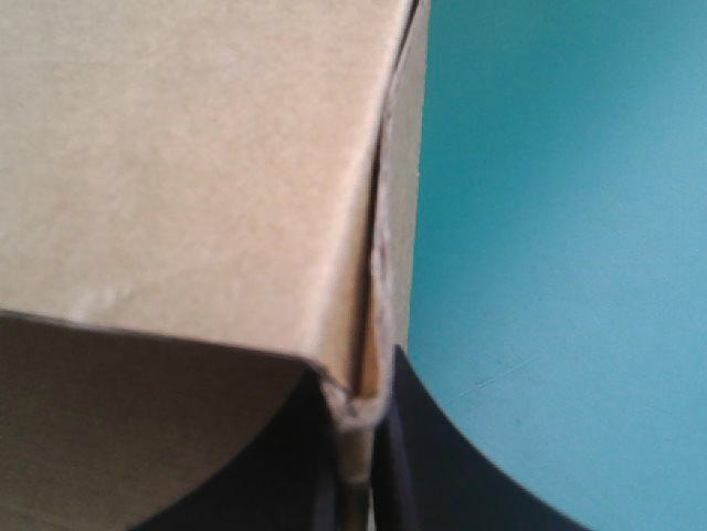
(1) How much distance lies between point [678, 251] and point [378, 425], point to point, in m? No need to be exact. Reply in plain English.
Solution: The distance of point [678, 251] from point [378, 425] is about 0.25 m.
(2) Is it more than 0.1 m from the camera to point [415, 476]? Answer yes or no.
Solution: no
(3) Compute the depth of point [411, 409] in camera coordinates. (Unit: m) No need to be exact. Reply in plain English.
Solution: The estimated depth of point [411, 409] from the camera is 0.09 m.
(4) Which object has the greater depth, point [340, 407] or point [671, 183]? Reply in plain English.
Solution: Of point [340, 407] and point [671, 183], the one with the larger depth is point [671, 183].
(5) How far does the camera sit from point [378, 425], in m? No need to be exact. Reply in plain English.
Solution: From the viewpoint of this photo, point [378, 425] is 0.09 m away.
